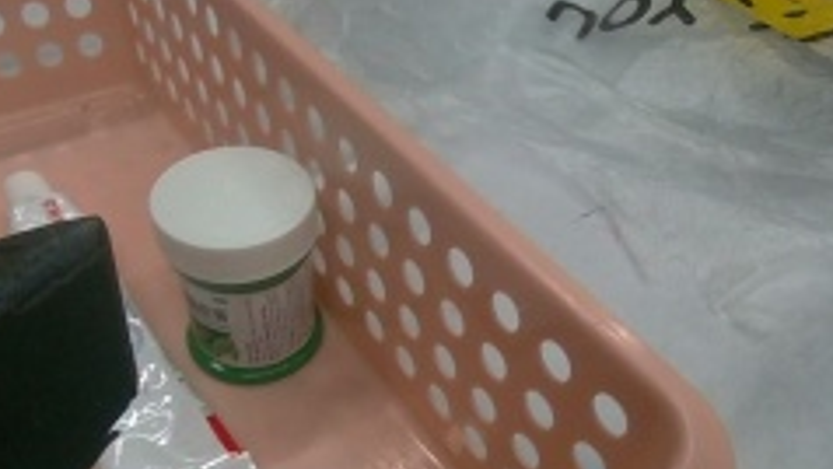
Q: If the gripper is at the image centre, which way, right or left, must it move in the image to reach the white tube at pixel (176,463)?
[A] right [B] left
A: B
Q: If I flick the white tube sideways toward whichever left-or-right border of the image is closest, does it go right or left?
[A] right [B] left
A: B
